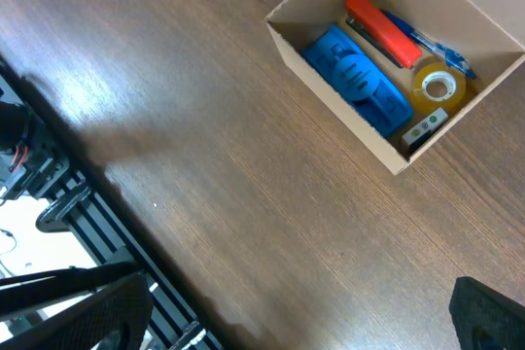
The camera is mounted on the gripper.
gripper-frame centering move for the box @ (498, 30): right by 16.5 centimeters, up by 7.2 centimeters
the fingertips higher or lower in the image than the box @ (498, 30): lower
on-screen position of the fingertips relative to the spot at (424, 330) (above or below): above
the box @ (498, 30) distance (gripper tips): 28.6 centimeters
